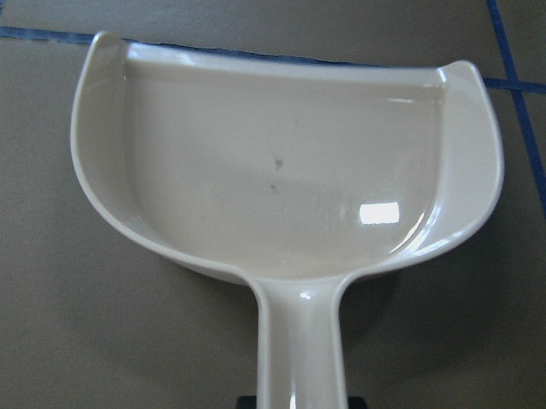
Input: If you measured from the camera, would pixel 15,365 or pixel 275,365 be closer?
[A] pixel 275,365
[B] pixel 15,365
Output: A
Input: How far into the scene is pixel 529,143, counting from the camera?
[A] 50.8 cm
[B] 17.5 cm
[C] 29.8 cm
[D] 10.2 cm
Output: C
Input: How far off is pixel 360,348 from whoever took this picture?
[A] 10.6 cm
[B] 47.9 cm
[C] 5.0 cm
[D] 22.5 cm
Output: D
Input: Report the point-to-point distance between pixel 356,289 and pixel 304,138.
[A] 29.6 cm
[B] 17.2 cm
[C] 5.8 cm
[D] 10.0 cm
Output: D
